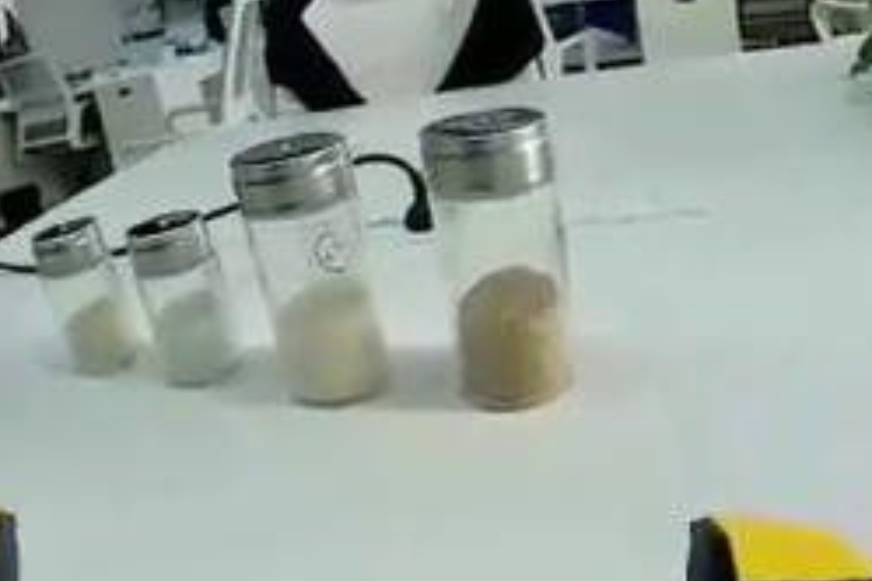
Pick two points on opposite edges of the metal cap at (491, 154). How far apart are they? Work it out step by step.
Real span ≈ 5.2 cm
Opposite edges: (421, 154), (551, 154)
Apparent span = 551 − 421 = 130 px
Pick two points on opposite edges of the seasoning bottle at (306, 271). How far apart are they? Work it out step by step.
Real span ≈ 4.6 cm
Opposite edges: (264, 282), (363, 258)
Apparent span = √((363 − 264)² + (282 − 258)²) = 102 px
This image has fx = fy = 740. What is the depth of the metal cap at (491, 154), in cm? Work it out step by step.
Depth = focal length × real span / apparent span = 740 × 5.2 / 130 = 29.6 cm
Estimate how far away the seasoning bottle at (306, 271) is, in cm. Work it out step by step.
Depth = focal length × real span / apparent span = 740 × 4.6 / 102 = 33.4 cm
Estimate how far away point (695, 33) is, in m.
2.49
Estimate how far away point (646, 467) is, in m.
0.25
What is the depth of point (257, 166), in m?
0.32
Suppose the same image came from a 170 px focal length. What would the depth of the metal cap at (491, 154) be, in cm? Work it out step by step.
Depth = focal length × real span / apparent span = 170 × 5.2 / 130 = 6.8 cm
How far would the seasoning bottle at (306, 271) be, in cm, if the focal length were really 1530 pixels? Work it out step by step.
Depth = focal length × real span / apparent span = 1530 × 4.6 / 102 = 69.0 cm
